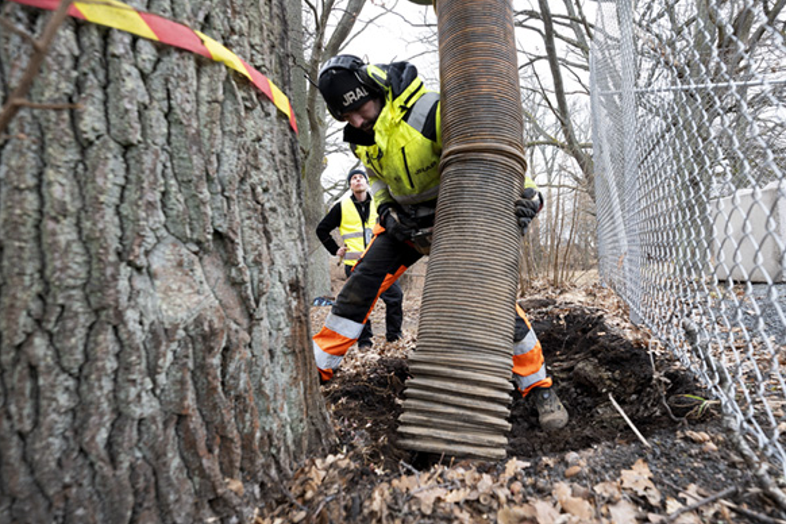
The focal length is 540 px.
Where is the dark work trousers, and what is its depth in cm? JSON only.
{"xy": [389, 311], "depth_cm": 404.7}
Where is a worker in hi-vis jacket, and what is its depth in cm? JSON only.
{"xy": [405, 208], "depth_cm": 239.3}
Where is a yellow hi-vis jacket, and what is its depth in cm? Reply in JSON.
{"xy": [403, 139], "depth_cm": 217.5}
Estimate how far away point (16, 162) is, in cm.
101.6
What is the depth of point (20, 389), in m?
1.008
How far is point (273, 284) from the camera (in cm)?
130.3
